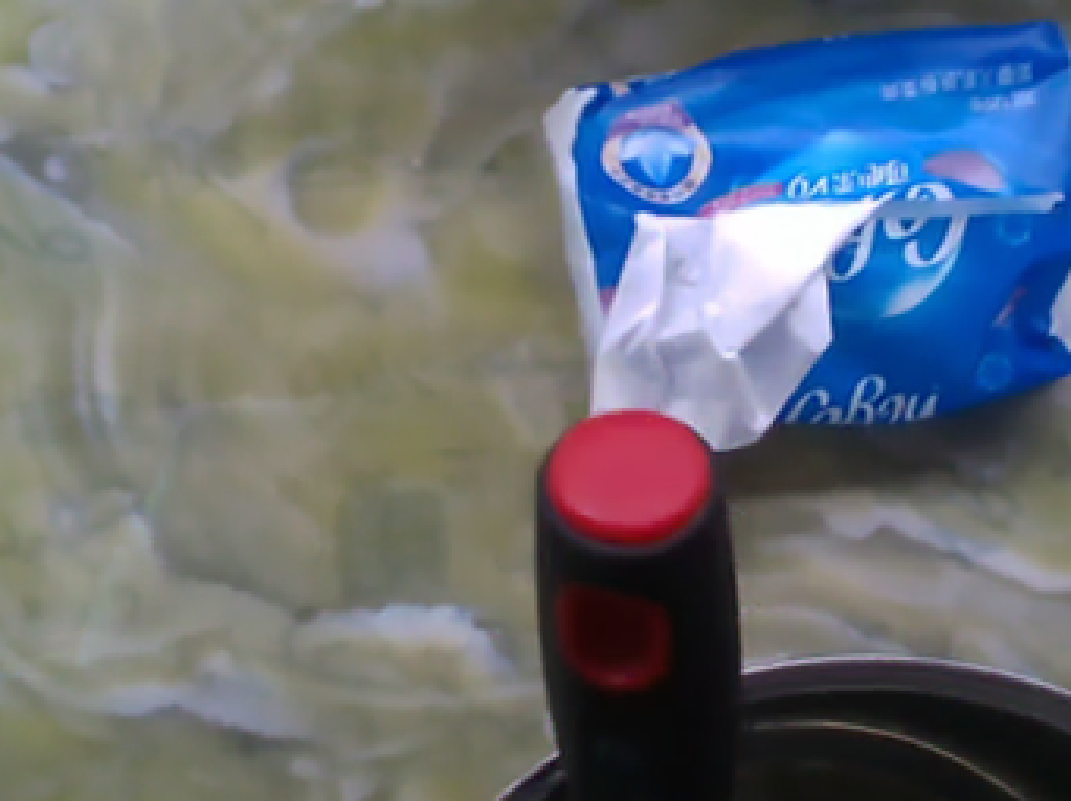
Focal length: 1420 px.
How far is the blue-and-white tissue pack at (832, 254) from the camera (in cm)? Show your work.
Physical size ~ 10.7 cm
Edges: (802, 41), (857, 421)
Apparent size = sqrt((857 - 802)**2 + (421 - 41)**2) = 384 px
Distance = focal length * physical size / apparent size = 1420 * 10.7 / 384 = 39.6 cm
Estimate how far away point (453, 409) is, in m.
0.418
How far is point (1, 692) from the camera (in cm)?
40.7
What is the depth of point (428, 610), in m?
0.416
